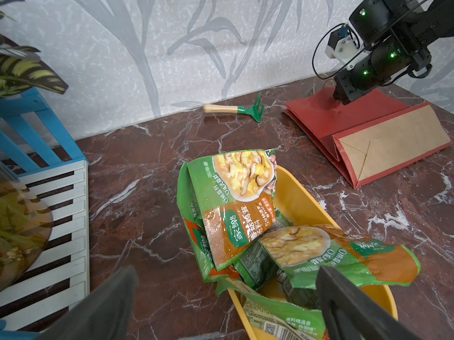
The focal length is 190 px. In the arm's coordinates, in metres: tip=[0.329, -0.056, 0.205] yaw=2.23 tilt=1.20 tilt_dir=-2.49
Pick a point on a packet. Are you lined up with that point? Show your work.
Packet: at (371, 261)
Where the gripper would land if lowered vertically: (222, 322)
Gap right in the image ≈ 0.125 m
Gap up in the image ≈ 0.027 m
Image right, in the arm's axes = (cos(yaw), sin(yaw)) = (cos(2.23), sin(2.23)) = (-0.612, 0.790)
Image up, in the arm's axes = (-sin(yaw), cos(yaw)) = (-0.790, -0.612)
Move = gap right * image right + gap up * image up = 0.125 * (-0.612, 0.790) + 0.027 * (-0.790, -0.612) = (-0.098, 0.082) m
New position = tip + move = (0.329, -0.056) + (-0.098, 0.082) = (0.231, 0.026) m
Length of the move = sqrt((-0.098)^2 + 0.082^2) = 0.128 m
Lined up (within 0.02 m)? 0.128 >= 0.02, so no
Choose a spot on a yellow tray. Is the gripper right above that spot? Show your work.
Yellow tray: at (295, 202)
Where the gripper would land if lowered vertically: (222, 322)
Gap right in the image ≈ 0.116 m
Gap up in the image ≈ 0.142 m
Image right, in the arm's axes = (cos(yaw), sin(yaw)) = (cos(2.23), sin(2.23)) = (-0.612, 0.790)
Image up, in the arm's axes = (-sin(yaw), cos(yaw)) = (-0.790, -0.612)
Move = gap right * image right + gap up * image up = 0.116 * (-0.612, 0.790) + 0.142 * (-0.790, -0.612) = (-0.183, 0.005) m
New position = tip + move = (0.329, -0.056) + (-0.183, 0.005) = (0.146, -0.051) m
Length of the move = sqrt((-0.183)^2 + 0.005^2) = 0.183 m
Lined up (within 0.02 m)? 0.183 >= 0.02, so no
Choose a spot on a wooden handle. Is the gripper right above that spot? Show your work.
Wooden handle: at (210, 109)
Where the gripper would land if lowered vertically: (222, 322)
Gap right in the image ≈ -0.034 m
Gap up in the image ≈ 0.405 m
Image right, in the arm's axes = (cos(yaw), sin(yaw)) = (cos(2.23), sin(2.23)) = (-0.612, 0.790)
Image up, in the arm's axes = (-sin(yaw), cos(yaw)) = (-0.790, -0.612)
Move = gap right * image right + gap up * image up = -0.034 * (-0.612, 0.790) + 0.405 * (-0.790, -0.612) = (-0.299, -0.275) m
New position = tip + move = (0.329, -0.056) + (-0.299, -0.275) = (0.030, -0.331) m
Length of the move = sqrt((-0.299)^2 + (-0.275)^2) = 0.406 m
Lined up (within 0.02 m)? 0.406 >= 0.02, so no
